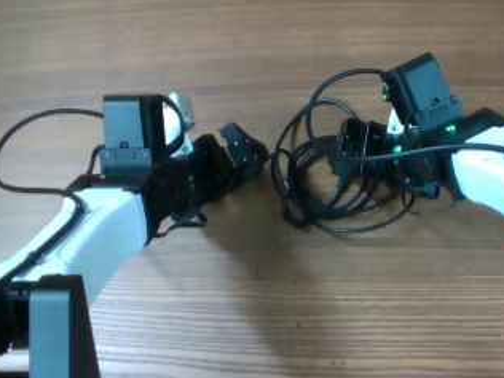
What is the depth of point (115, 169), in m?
0.713
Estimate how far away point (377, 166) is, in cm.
83.4
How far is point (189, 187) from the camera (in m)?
0.786
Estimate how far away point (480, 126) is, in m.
0.670
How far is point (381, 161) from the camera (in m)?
0.836
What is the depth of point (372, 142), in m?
0.832
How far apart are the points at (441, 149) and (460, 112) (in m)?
0.079
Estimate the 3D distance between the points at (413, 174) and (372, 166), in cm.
5.6
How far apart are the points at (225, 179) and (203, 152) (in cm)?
4.1
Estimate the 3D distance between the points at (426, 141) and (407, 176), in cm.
11.4
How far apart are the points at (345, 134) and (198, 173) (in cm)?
17.2
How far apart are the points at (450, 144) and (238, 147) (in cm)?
26.8
